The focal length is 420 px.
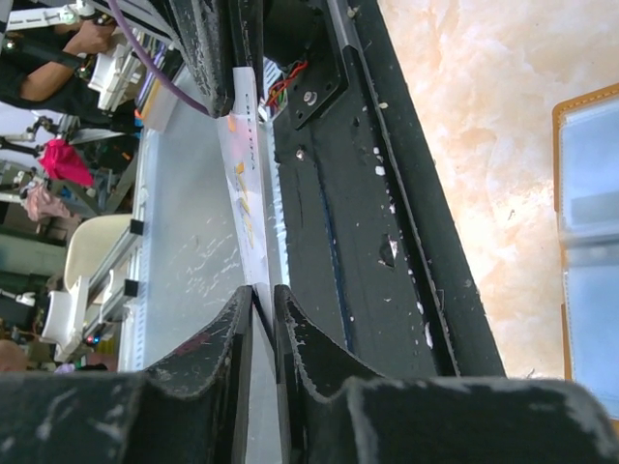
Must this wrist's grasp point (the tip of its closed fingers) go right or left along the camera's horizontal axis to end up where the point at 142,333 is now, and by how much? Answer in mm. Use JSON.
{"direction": "left", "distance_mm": 239}

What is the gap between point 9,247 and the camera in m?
4.009

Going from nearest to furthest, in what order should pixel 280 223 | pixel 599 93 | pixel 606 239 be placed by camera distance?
pixel 606 239 → pixel 599 93 → pixel 280 223

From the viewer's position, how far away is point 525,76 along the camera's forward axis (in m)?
0.245

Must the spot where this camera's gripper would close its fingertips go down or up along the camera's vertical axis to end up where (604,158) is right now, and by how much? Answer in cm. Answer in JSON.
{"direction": "up", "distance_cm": 5.4}

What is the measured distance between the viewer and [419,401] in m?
0.033

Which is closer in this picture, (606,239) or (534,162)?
(606,239)

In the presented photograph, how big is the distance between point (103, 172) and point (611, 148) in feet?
10.632

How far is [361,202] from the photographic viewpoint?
0.321 m

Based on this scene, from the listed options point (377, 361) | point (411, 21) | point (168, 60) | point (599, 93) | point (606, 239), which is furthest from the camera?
point (168, 60)

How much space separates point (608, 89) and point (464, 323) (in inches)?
5.25

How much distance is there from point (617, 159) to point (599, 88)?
0.046m

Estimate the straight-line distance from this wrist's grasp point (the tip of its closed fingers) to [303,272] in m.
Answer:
0.202

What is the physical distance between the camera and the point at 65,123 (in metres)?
2.494

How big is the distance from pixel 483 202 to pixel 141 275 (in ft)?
1.943

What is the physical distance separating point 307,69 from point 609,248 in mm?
309

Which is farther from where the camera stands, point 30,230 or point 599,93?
point 30,230

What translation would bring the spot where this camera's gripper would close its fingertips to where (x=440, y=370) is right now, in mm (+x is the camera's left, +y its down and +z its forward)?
(-90, 57, 94)

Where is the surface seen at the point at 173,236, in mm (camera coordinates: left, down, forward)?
(204, 7, 612)

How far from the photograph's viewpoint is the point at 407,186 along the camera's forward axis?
0.984 ft

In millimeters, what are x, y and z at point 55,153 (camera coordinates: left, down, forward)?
(1577, -490, 2462)

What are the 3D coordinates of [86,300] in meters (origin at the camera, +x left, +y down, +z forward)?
(0.487, 0.149, 0.871)

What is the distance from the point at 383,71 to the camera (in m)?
0.350

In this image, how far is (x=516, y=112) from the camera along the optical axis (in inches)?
9.58

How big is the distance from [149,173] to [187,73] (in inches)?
7.92

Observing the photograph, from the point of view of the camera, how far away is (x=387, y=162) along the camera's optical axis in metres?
0.316

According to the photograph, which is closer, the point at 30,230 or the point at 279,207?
the point at 279,207
